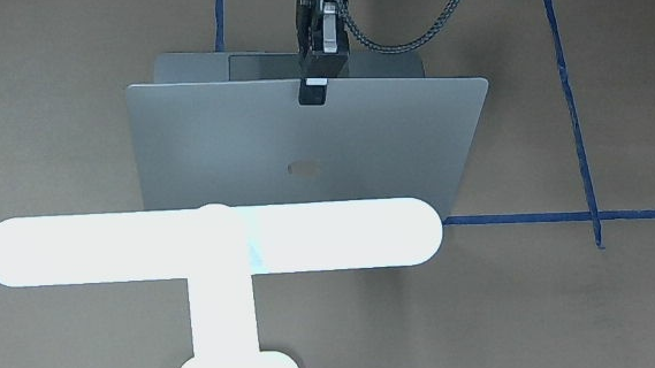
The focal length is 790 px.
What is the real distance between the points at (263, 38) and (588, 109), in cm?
38.6
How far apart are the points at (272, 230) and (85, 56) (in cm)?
50.8
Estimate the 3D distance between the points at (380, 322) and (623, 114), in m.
0.380
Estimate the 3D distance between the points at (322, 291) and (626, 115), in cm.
41.1
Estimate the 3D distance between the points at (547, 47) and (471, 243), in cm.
26.9
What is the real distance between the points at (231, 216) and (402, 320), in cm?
39.3
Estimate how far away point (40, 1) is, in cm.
93.9
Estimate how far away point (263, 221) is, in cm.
48.1
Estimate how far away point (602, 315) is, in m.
0.816
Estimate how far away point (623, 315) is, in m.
0.815
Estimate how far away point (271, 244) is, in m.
0.480
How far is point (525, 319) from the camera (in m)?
0.810
